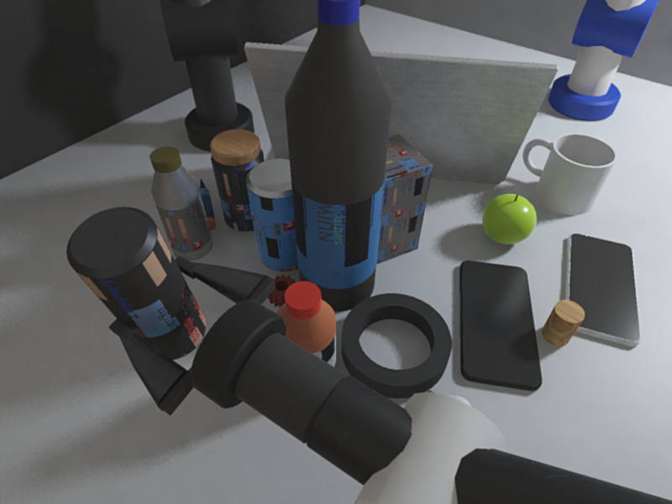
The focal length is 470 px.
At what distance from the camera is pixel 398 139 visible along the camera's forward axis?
0.531 meters

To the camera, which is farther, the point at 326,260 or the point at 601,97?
the point at 601,97

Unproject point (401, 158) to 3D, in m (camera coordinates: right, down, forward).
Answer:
(0.071, -0.101, 0.506)

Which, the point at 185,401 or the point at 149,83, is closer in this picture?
the point at 185,401

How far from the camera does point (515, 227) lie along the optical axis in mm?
557

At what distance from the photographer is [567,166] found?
1.949 ft

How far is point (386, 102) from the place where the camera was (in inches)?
14.64

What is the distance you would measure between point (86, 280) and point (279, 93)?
381 mm

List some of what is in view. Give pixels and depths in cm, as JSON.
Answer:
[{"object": "cylinder", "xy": [563, 322], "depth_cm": 46.7}, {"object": "phone", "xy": [604, 288], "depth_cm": 53.6}, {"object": "bottle", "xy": [338, 157], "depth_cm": 37.5}]

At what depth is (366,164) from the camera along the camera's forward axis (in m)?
0.389

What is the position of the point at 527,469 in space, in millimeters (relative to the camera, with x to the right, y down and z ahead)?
(93, 107, 230)

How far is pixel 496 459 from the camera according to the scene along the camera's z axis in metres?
0.239

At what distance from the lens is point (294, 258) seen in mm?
545

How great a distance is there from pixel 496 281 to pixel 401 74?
259 millimetres

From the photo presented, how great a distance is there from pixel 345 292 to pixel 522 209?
238 millimetres

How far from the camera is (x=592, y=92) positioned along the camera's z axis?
2.583 feet

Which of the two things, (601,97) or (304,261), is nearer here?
(304,261)

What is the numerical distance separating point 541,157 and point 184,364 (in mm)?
595
